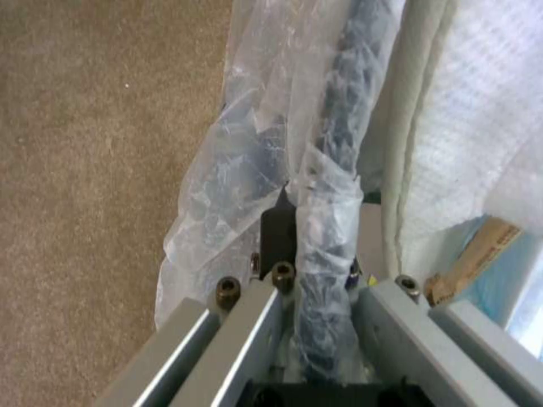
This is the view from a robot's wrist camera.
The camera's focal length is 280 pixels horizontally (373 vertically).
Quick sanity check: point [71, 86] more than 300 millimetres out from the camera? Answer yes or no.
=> yes
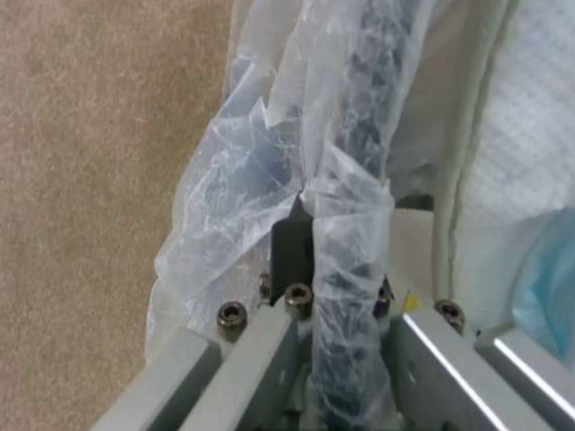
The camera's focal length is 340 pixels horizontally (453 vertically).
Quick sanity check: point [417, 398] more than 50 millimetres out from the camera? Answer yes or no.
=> yes
